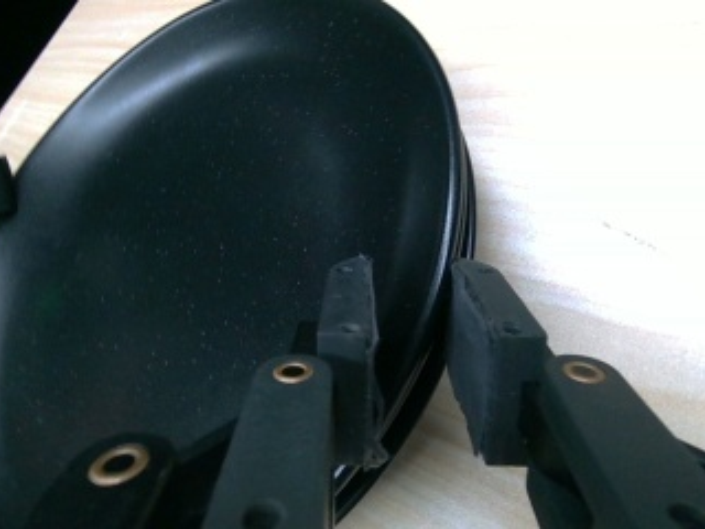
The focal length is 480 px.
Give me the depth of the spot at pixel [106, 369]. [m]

0.186 m

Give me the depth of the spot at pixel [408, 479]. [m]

0.135 m

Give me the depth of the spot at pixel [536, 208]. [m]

0.149 m

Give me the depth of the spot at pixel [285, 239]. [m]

0.171 m

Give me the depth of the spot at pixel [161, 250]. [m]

0.198 m

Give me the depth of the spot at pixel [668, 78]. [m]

0.145 m

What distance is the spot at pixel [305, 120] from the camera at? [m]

0.178 m

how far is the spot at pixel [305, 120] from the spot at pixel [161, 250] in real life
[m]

0.080 m

